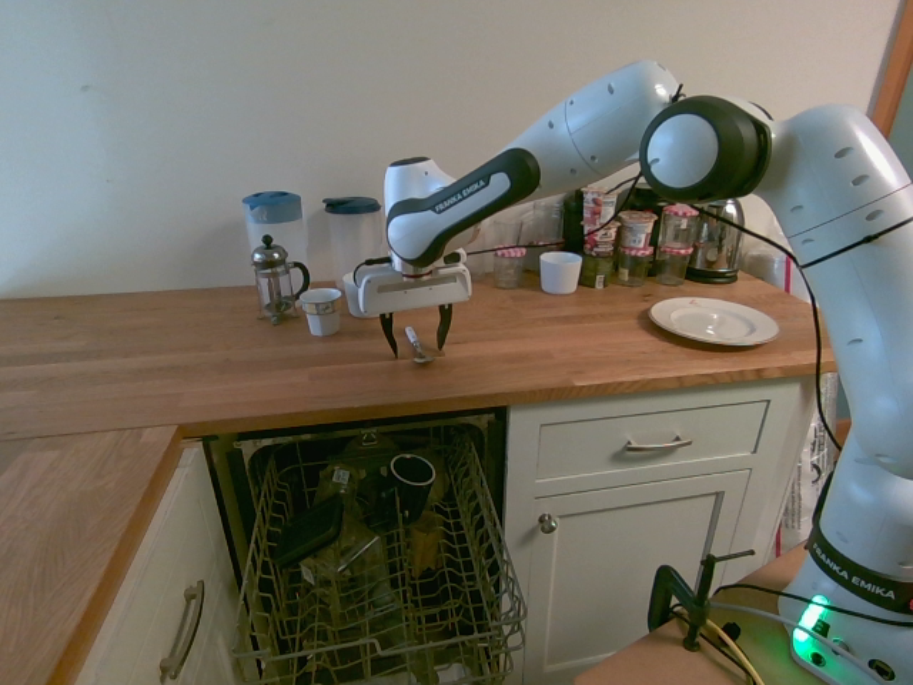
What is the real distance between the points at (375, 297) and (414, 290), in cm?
6.8
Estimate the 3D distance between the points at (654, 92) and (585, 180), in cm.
12.9
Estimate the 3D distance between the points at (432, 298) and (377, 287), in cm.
10.2
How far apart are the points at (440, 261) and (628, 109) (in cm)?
41.5
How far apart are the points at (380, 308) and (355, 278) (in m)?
0.066
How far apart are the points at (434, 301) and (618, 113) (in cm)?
47.3
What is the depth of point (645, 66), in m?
0.626
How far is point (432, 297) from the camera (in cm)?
100.8
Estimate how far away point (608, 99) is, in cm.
63.9
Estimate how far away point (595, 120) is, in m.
0.650
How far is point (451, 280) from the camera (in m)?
1.006
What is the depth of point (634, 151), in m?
0.663
